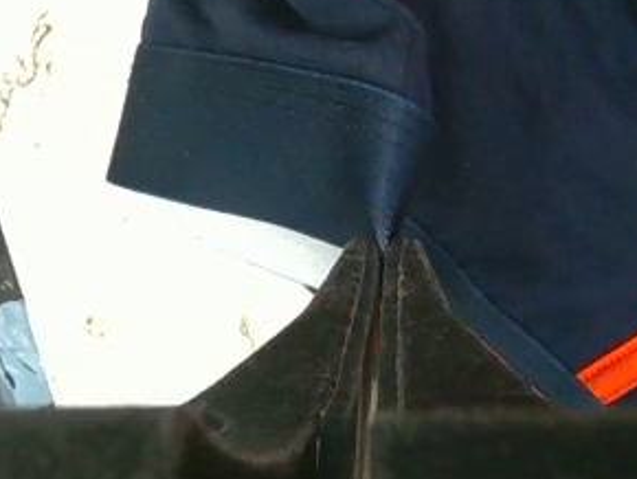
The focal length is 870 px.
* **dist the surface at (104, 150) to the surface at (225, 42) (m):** 0.07
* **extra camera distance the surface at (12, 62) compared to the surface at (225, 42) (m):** 0.06
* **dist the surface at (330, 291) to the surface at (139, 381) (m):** 0.13
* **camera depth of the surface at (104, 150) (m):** 0.22
